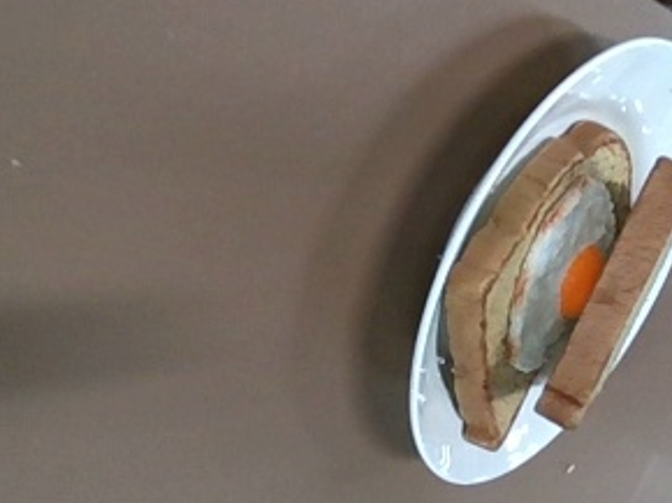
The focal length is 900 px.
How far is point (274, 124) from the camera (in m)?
0.278
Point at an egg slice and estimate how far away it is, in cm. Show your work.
Position in the image: (566, 283)
Edges: (516, 365), (600, 182)
Apparent size = √((600 − 516)² + (365 − 182)²) = 201 px
True size ≈ 8.9 cm
Depth = focal length × true size ÷ apparent size = 900 × 8.9 ÷ 201 = 39.9 cm
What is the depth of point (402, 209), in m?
0.345
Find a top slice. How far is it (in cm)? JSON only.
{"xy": [633, 293], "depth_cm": 35.4}
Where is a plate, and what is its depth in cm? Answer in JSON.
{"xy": [640, 93], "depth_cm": 41.0}
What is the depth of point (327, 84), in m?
0.288
